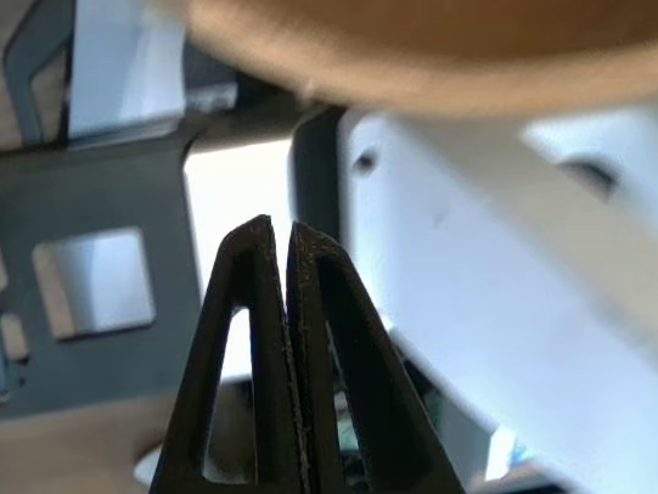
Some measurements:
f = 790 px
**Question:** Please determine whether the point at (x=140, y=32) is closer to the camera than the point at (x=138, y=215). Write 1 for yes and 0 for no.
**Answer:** 0

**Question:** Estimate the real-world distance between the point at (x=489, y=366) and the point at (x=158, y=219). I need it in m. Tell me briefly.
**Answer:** It's about 0.167 meters.

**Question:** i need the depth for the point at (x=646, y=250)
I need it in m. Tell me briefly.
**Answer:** Its depth is about 0.276 meters.

